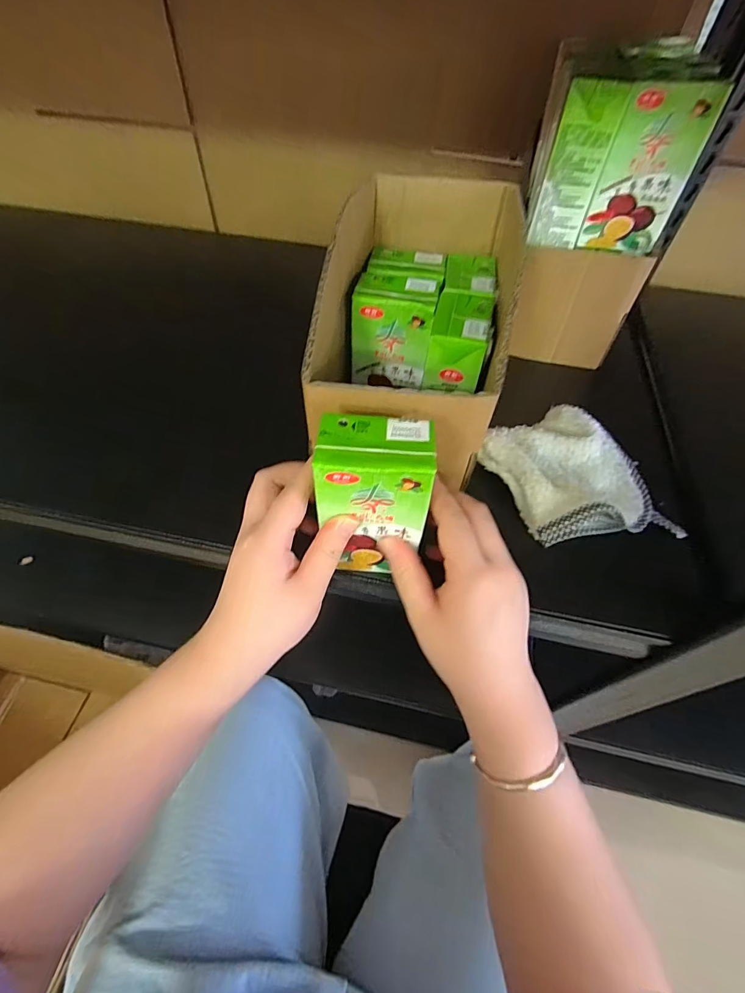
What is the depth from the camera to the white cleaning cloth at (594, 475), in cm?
32.2
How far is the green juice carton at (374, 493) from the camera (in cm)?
25.8
